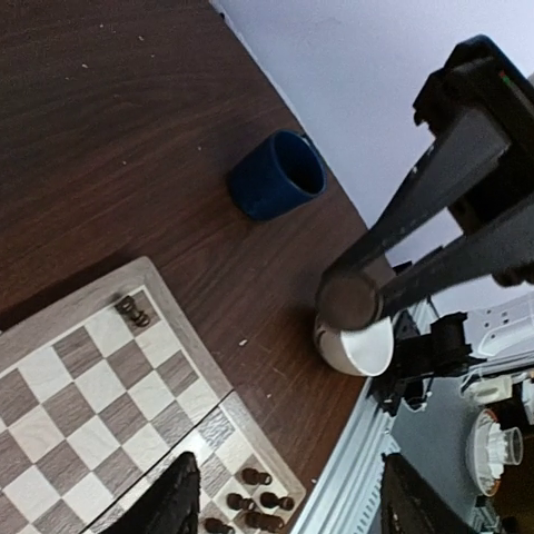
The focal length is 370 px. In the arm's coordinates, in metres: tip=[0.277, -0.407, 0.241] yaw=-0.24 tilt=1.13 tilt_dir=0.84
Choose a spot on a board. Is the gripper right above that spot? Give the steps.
Board: at (51, 425)
Where the gripper would land: (89, 450)
Error right in the picture ≈ -0.030 m
Error up in the picture ≈ 0.012 m
Picture right, in the arm's axes = (cos(yaw), sin(yaw)) = (cos(-0.24), sin(-0.24)) = (0.971, -0.238)
Picture up, in the arm's axes = (-sin(yaw), cos(yaw)) = (0.238, 0.971)
Move = error right · picture right + error up · picture up = -0.030 · (0.971, -0.238) + 0.012 · (0.238, 0.971) = (-0.026, 0.019) m
Goal = tip + move = (0.277, -0.407) + (-0.026, 0.019) = (0.251, -0.388) m
Distance to move = √((-0.026)² + 0.019²) = 0.032 m
Lined up (within 0.02 m)? 0.032 ≥ 0.02, so no
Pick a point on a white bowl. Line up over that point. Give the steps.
White bowl: at (346, 353)
Where the gripper would land: (89, 450)
Error right in the picture ≈ 0.242 m
Error up in the picture ≈ 0.123 m
Picture right, in the arm's axes = (cos(yaw), sin(yaw)) = (cos(-0.24), sin(-0.24)) = (0.971, -0.238)
Picture up, in the arm's axes = (-sin(yaw), cos(yaw)) = (0.238, 0.971)
Move = error right · picture right + error up · picture up = 0.242 · (0.971, -0.238) + 0.123 · (0.238, 0.971) = (0.264, 0.062) m
Goal = tip + move = (0.277, -0.407) + (0.264, 0.062) = (0.541, -0.345) m
Distance to move = √(0.264² + 0.062²) = 0.271 m
Lined up before the move (within 0.02 m)? 0.271 ≥ 0.02, so no
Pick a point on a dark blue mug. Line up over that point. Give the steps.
Dark blue mug: at (279, 177)
Where the gripper would land: (89, 450)
Error right in the picture ≈ 0.118 m
Error up in the picture ≈ 0.280 m
Picture right, in the arm's axes = (cos(yaw), sin(yaw)) = (cos(-0.24), sin(-0.24)) = (0.971, -0.238)
Picture up, in the arm's axes = (-sin(yaw), cos(yaw)) = (0.238, 0.971)
Move = error right · picture right + error up · picture up = 0.118 · (0.971, -0.238) + 0.280 · (0.238, 0.971) = (0.181, 0.244) m
Goal = tip + move = (0.277, -0.407) + (0.181, 0.244) = (0.458, -0.163) m
Distance to move = √(0.181² + 0.244²) = 0.304 m
Lined up before the move (within 0.02 m)? 0.304 ≥ 0.02, so no
